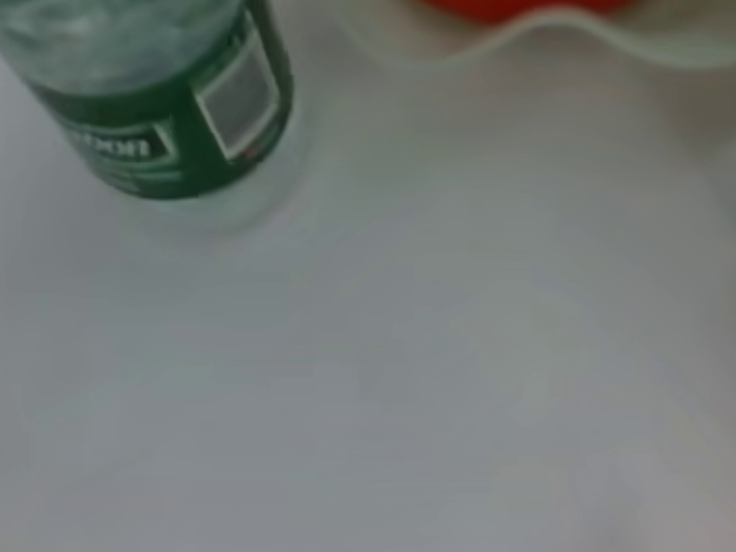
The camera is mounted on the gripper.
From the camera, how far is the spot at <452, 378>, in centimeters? 27.7 centimeters
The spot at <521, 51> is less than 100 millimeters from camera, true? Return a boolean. false
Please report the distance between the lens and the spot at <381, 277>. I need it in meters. 0.289 meters
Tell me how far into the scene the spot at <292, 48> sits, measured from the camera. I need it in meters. 0.318 meters
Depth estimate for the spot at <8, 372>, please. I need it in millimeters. 290 millimeters
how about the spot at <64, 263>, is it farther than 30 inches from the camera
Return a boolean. false
